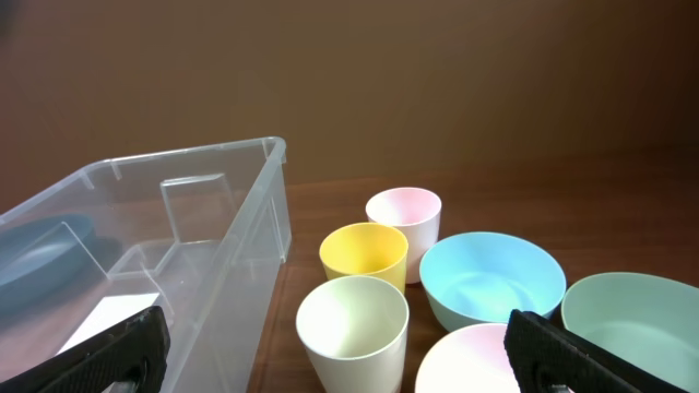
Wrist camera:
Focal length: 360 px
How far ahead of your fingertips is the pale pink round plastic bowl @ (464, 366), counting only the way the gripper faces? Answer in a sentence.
Along the gripper's pointing direction, the pale pink round plastic bowl @ (464, 366) lies ahead of the fingertips by 111 millimeters.

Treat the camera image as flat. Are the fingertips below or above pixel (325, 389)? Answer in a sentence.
In the camera image, the fingertips are above pixel (325, 389).

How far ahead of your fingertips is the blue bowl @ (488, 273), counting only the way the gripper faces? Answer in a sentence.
Along the gripper's pointing direction, the blue bowl @ (488, 273) lies ahead of the fingertips by 226 millimeters.

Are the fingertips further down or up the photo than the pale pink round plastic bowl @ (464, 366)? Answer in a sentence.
The fingertips are further up in the photo.

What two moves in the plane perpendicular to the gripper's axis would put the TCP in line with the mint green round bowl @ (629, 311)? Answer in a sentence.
Aligning the claw with the mint green round bowl @ (629, 311) in the gripper's frame takes 232 millimeters to the right and 136 millimeters down.

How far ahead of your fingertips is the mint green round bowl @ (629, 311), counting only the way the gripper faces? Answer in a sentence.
Along the gripper's pointing direction, the mint green round bowl @ (629, 311) lies ahead of the fingertips by 153 millimeters.

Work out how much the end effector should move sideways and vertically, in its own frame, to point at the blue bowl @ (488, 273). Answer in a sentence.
The in-plane displacement from the gripper axis to the blue bowl @ (488, 273) amounts to 145 millimeters to the right and 153 millimeters down.

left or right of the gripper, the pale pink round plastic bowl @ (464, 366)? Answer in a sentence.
Relative to the end effector, the pale pink round plastic bowl @ (464, 366) falls on the right.

